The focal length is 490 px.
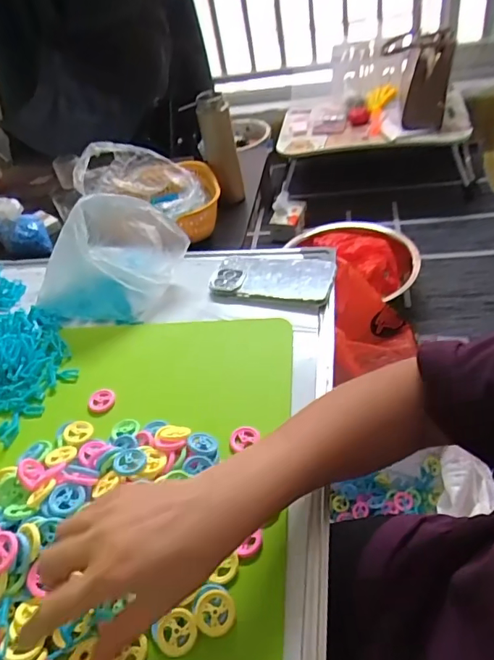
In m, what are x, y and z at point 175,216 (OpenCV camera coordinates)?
(-0.125, -0.198, 0.850)

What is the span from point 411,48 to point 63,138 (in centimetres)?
114.7

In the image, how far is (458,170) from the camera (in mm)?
1544

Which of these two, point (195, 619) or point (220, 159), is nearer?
point (195, 619)

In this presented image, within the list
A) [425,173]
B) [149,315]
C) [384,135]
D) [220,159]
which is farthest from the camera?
[425,173]

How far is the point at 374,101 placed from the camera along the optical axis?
5.066ft

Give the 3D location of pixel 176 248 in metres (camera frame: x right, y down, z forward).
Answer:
(-0.100, -0.115, 0.686)

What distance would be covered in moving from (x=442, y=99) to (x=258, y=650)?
1592mm

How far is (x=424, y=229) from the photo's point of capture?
4.630 feet

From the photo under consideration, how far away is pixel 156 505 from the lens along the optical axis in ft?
1.087

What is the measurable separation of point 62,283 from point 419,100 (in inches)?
51.19

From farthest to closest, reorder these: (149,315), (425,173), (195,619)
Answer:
(425,173), (149,315), (195,619)

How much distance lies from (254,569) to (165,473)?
113 mm

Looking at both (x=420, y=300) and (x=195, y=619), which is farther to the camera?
(x=420, y=300)

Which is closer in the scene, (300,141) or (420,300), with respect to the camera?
(420,300)

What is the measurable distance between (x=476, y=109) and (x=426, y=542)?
148.9cm

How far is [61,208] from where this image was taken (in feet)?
3.270

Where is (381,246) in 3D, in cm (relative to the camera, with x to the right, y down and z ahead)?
(34.2, -21.1, 123.8)

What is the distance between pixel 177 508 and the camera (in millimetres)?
330

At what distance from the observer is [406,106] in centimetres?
145.6

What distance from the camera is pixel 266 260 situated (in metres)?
0.680

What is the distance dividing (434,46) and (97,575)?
1.571 m

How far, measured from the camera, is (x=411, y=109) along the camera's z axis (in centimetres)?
147.6
